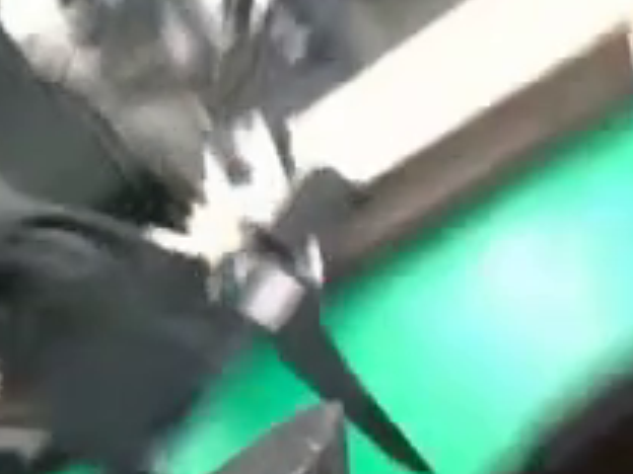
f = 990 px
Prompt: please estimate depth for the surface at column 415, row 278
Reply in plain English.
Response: Estimated at 53.9 cm.

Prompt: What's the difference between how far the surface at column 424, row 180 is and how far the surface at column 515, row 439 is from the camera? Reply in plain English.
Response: 14.0 cm more distance.

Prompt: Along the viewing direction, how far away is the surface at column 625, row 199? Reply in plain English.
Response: The depth is 48.9 cm.

